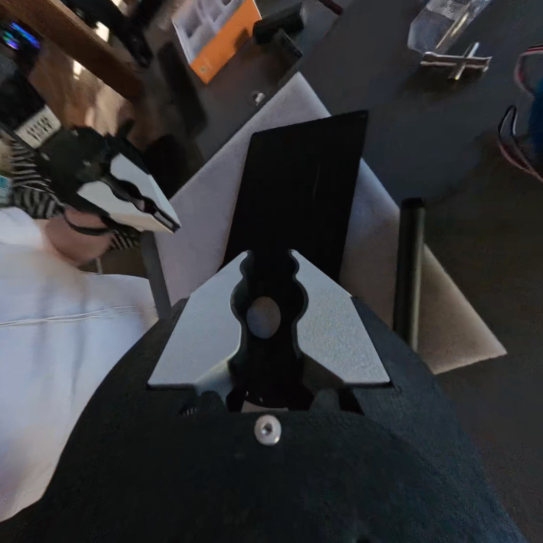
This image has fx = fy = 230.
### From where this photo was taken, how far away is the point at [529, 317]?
about 141 millimeters

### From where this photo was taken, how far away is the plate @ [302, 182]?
about 226 millimeters

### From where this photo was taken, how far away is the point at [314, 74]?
about 243 millimeters

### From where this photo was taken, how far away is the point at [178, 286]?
about 302 millimeters

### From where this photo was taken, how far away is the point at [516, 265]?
about 148 millimeters

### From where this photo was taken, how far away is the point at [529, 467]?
about 133 millimeters

